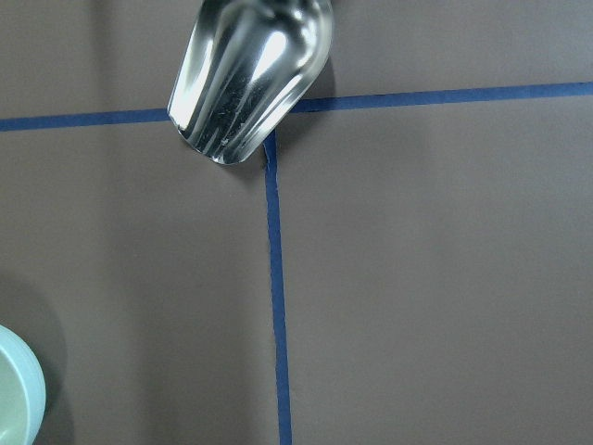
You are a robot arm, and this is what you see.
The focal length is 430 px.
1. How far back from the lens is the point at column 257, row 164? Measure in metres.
About 0.343 metres from the camera.
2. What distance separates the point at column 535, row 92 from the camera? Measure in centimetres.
33.6 centimetres, roughly.
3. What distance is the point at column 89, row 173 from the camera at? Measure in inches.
13.6 inches from the camera.
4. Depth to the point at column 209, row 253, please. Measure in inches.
About 13.6 inches.
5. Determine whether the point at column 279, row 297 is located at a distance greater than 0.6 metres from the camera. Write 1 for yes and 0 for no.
0
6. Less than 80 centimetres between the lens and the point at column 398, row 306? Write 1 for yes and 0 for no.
1
